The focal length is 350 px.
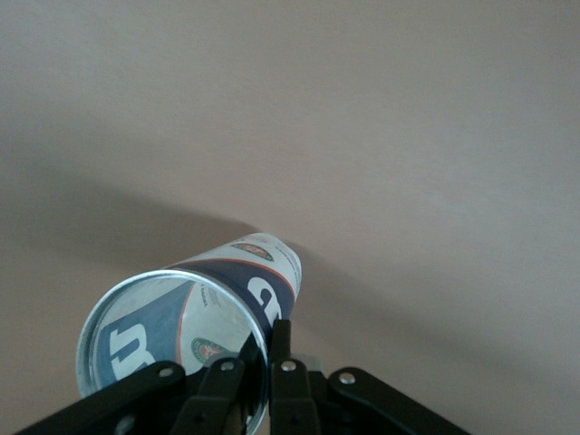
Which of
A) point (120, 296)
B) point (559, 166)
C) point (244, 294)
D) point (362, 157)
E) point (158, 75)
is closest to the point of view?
point (244, 294)

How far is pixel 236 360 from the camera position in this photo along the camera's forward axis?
0.121m

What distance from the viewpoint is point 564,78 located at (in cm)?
36.7

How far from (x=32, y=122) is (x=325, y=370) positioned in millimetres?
390

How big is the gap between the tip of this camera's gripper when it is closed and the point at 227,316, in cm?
5.7

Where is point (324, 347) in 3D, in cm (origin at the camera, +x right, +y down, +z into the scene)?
(3.6, 14.3, 39.8)

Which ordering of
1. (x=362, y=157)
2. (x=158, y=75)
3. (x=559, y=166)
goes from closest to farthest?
(x=158, y=75) < (x=362, y=157) < (x=559, y=166)

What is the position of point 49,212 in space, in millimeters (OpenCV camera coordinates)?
(-235, -9, 336)

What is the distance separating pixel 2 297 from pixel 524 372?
0.598 m

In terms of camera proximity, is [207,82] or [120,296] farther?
[207,82]

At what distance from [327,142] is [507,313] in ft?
0.981

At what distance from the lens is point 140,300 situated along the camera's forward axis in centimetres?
18.6

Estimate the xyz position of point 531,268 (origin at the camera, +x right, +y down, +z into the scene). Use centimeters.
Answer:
(28.0, 5.6, 40.9)

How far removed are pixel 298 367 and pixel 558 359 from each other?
480 millimetres

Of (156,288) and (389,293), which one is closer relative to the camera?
(156,288)

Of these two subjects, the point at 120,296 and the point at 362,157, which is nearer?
the point at 120,296

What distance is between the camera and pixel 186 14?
31.5cm

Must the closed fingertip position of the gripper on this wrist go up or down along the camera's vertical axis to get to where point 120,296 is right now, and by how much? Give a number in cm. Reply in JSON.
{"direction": "up", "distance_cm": 2.5}

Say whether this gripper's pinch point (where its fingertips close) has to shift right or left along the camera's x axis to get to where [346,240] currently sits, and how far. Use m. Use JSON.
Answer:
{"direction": "right", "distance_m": 0.068}

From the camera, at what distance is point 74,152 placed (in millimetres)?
328

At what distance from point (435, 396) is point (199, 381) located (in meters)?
0.409

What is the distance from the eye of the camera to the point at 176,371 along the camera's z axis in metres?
0.112

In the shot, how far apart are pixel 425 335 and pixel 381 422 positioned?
13.91 inches

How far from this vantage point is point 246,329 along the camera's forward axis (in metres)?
0.211

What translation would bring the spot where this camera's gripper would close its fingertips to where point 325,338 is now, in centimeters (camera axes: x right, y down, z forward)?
(4.7, 7.0, 23.2)

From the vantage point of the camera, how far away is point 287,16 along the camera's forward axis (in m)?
0.325

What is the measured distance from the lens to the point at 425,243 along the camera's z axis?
387mm
